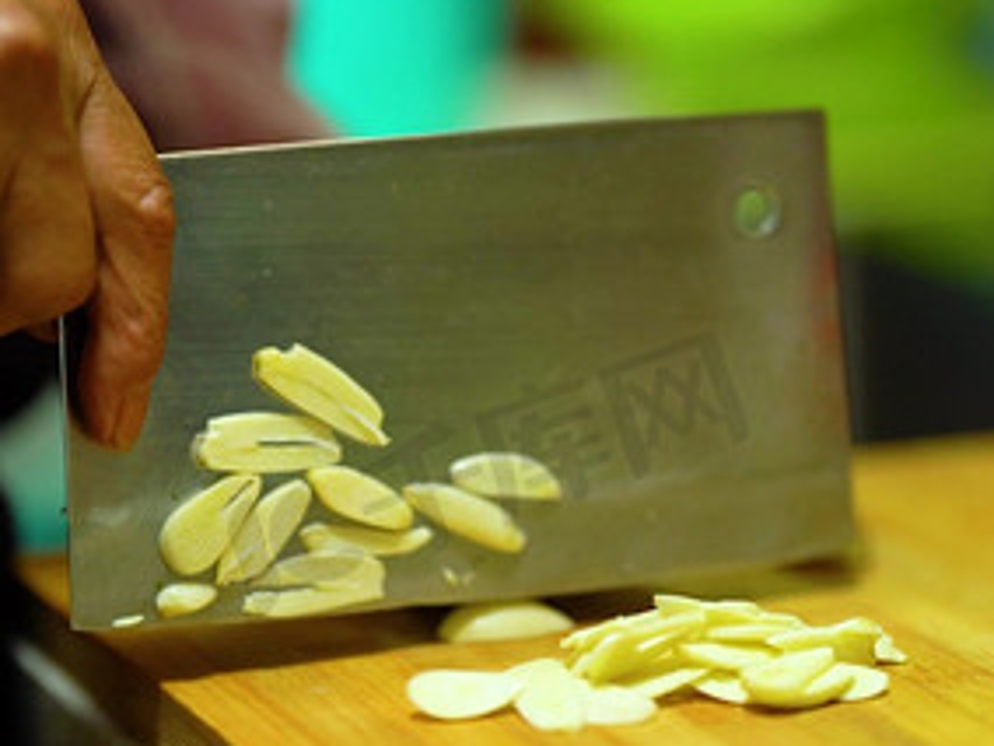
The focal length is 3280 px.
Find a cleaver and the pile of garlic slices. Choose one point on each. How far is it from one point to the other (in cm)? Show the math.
Cleaver: at (505, 351), depth ~ 71.4 cm
Pile of garlic slices: at (670, 667), depth ~ 68.2 cm
Gap across the image ~ 7.5 cm
Depth gap = 71.4 - 68.2 = 3.2 cm
Total distance = sqrt(gap across the image**2 + depth gap**2) = sqrt(7.5**2 + 3.2**2) = 8.2 cm
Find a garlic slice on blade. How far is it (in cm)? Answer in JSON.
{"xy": [320, 390], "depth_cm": 69.7}
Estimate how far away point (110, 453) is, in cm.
68.3
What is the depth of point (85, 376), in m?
0.67
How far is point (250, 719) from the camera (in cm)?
67.1
